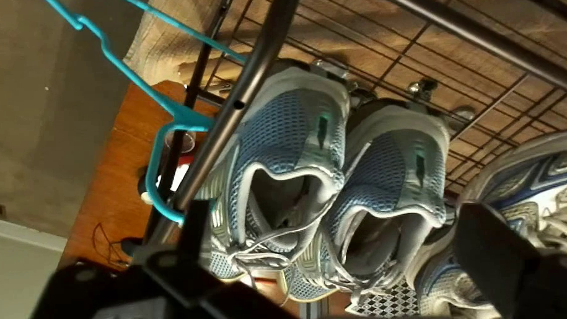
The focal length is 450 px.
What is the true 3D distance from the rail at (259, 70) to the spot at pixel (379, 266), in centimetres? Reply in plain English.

Looks like 21.4 centimetres.

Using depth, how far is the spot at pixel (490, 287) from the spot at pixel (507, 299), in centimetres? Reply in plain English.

Around 0.8 centimetres, point to point.

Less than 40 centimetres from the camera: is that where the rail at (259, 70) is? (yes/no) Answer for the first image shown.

Yes

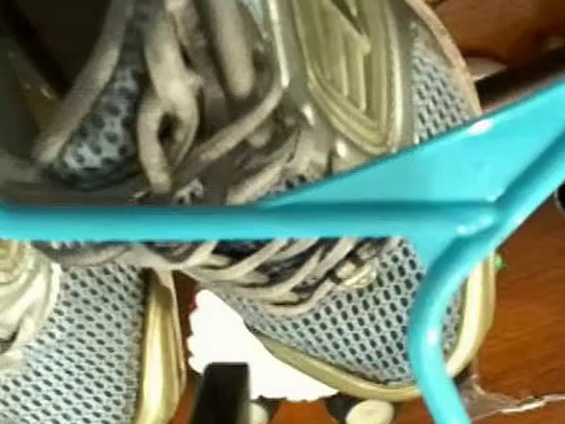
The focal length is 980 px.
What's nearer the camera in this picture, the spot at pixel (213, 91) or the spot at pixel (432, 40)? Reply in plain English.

The nearer one is the spot at pixel (213, 91).

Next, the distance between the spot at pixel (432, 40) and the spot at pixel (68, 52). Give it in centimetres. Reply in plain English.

Best guess: 9.5 centimetres.

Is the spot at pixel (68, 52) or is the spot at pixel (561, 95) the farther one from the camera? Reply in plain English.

Farther: the spot at pixel (68, 52)

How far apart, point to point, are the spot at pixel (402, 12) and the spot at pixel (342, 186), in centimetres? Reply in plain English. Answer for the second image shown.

I'd say 8.7 centimetres.

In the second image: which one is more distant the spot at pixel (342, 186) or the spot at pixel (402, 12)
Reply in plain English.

That's the spot at pixel (402, 12).

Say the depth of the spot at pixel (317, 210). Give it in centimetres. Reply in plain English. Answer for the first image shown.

It's 34.2 centimetres away.

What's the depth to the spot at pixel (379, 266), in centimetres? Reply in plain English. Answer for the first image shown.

Somewhere near 37.9 centimetres.

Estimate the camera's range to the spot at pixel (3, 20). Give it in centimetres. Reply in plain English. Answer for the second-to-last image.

Around 154.8 centimetres.

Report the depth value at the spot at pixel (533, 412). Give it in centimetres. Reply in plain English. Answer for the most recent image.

Depth: 89.4 centimetres.

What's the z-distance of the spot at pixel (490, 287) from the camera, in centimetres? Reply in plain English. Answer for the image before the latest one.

Close to 14.2 centimetres.

